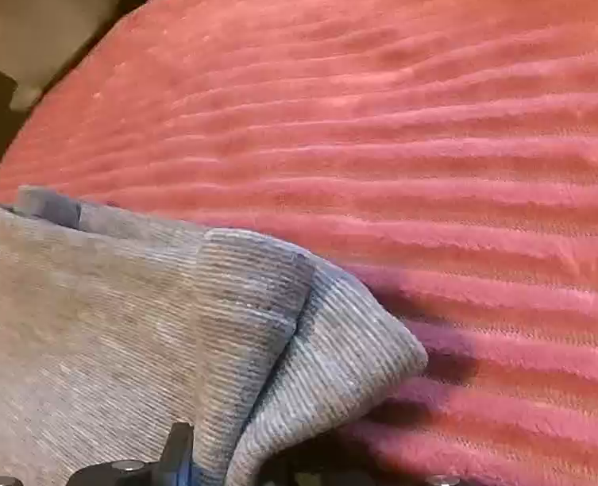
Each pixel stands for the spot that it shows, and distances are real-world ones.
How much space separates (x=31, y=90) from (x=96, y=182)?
1142 millimetres

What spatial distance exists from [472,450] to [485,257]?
0.047 meters

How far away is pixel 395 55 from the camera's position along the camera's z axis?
21.2cm

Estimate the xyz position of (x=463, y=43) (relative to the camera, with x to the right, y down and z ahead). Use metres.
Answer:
(0.057, -0.068, 0.189)

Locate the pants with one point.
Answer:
[146,335]

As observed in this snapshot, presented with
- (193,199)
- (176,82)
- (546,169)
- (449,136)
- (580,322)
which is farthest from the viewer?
(176,82)

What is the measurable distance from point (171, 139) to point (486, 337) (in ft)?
0.712

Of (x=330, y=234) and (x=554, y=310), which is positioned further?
(x=330, y=234)

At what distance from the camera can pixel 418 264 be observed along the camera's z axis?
0.152 metres

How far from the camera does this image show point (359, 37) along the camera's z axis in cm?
23.5

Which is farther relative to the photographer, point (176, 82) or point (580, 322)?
point (176, 82)

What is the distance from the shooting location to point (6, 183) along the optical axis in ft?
1.650

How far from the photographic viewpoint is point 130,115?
365mm

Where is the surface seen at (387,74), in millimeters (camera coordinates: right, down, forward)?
(33, -61, 208)

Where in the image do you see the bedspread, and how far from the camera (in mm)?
[565, 159], 138 mm

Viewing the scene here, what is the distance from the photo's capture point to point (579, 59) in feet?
0.491

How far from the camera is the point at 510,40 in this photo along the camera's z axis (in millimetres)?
174

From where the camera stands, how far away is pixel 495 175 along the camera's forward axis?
15.0 cm

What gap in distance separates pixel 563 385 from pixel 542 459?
1.6 centimetres
